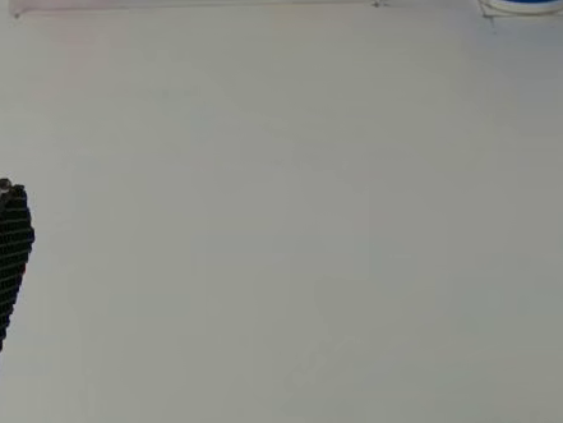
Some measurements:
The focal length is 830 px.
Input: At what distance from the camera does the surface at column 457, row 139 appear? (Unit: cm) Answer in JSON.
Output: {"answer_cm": 40.0}
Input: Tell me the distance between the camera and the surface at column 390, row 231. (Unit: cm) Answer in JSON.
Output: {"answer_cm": 34.5}
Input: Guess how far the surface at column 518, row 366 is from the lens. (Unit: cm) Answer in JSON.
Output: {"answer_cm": 28.4}
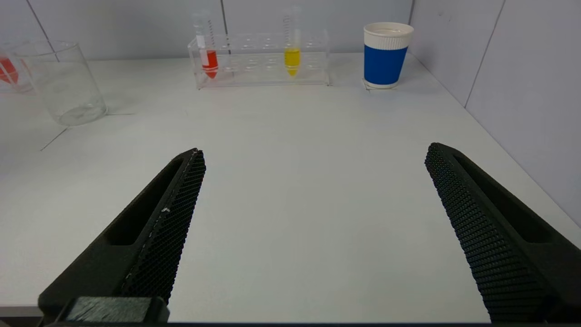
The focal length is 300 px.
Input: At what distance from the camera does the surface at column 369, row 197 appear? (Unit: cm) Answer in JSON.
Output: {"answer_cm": 30.1}
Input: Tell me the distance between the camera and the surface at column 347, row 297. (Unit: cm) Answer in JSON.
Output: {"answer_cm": 21.9}
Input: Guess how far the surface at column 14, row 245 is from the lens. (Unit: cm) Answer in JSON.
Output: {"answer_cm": 26.7}
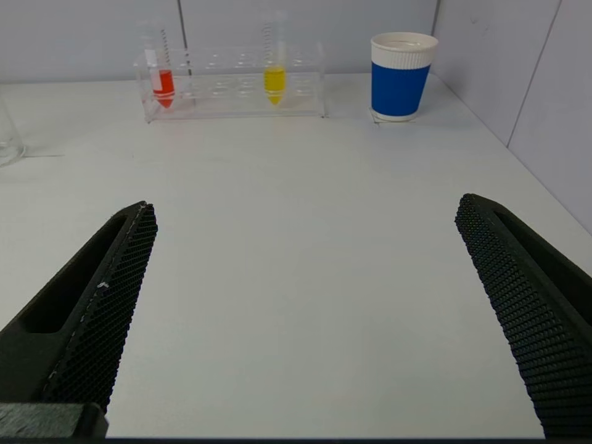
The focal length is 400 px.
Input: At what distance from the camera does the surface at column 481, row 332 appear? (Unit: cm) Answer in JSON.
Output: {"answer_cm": 25.9}
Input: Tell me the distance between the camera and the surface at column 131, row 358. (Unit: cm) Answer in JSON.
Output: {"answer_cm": 24.1}
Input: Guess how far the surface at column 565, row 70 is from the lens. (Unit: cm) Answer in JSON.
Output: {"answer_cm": 36.7}
